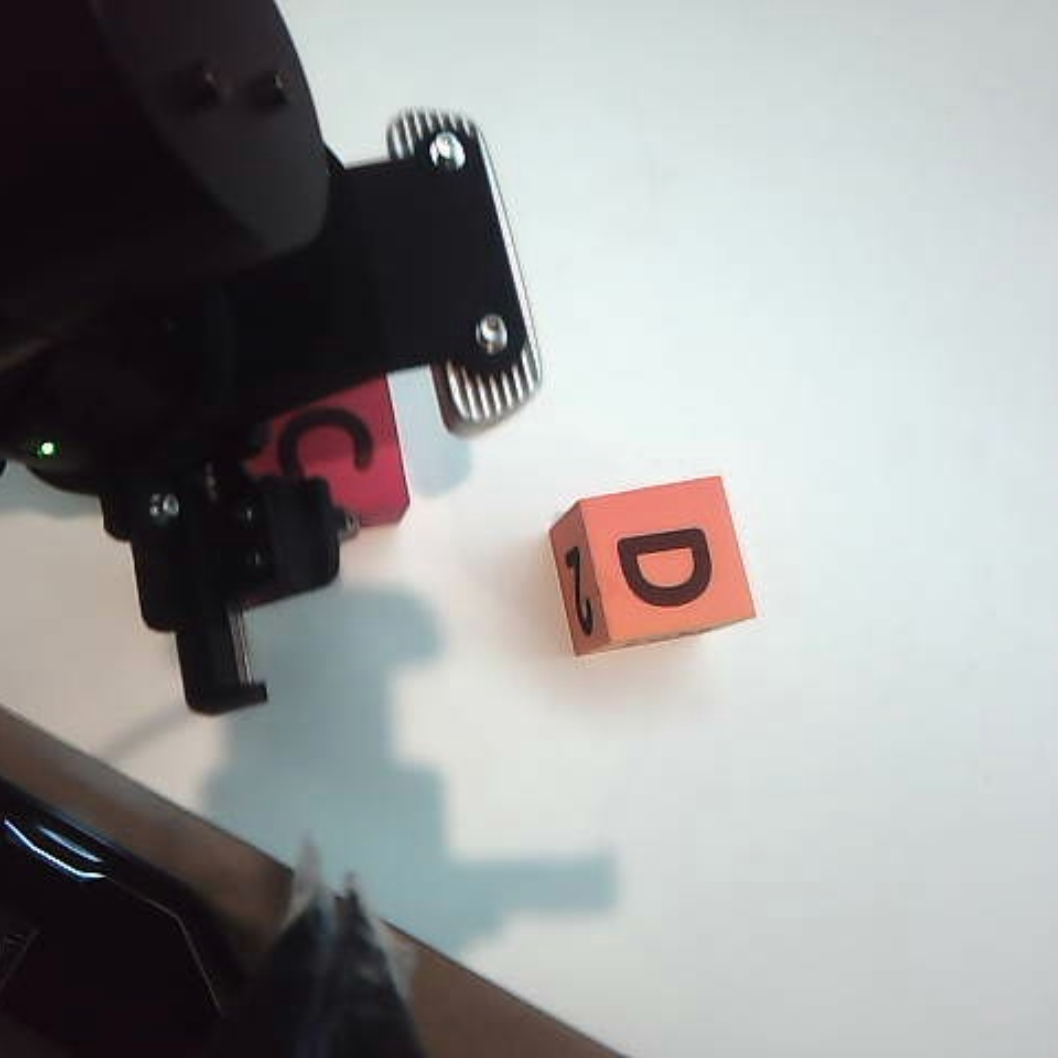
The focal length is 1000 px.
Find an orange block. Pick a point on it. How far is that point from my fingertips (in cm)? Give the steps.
Where the fingertips would meet: at (333, 915), depth ≈ 9.6 cm
Orange block: at (646, 556), depth ≈ 33.8 cm
Ahead = object depth - fingertip depth = 33.8 - 9.6 = 24.2 cm
Right of the fingertips ≈ 8.3 cm
Down from the fingertips ≈ -2.7 cm
Distance = √(ahead² + right² + down²) = √(24.2² + 8.3² + (-2.7)²) = 25.7 cm
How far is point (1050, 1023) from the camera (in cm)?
37.0
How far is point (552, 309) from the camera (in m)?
0.409
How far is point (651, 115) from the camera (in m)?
0.431
